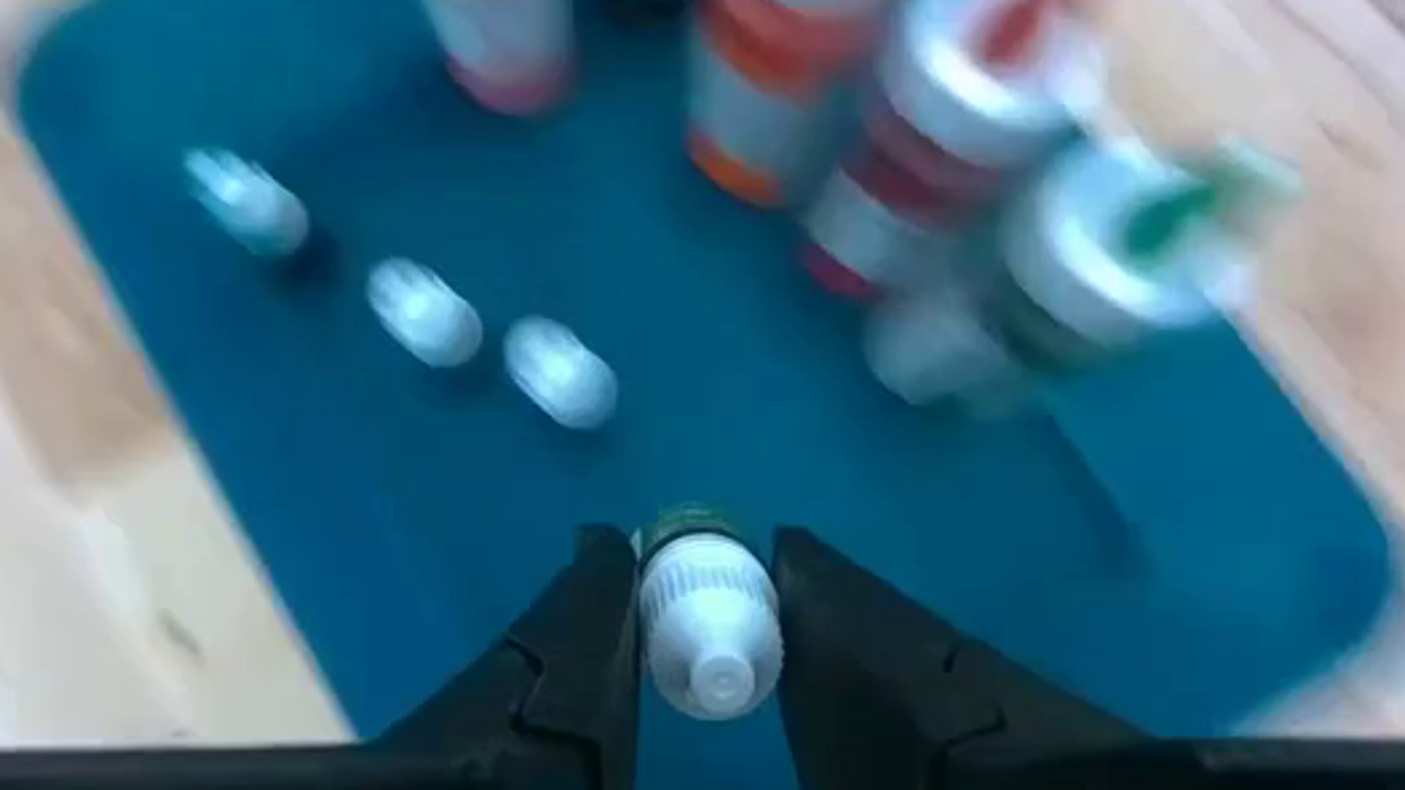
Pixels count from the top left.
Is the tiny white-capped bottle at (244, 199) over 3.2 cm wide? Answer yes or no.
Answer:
no
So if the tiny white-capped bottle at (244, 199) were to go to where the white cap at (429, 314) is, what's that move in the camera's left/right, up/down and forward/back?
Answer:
right: 4.5 cm / down: 2.8 cm / back: 0.4 cm
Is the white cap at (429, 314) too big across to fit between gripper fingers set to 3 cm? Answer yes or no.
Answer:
no
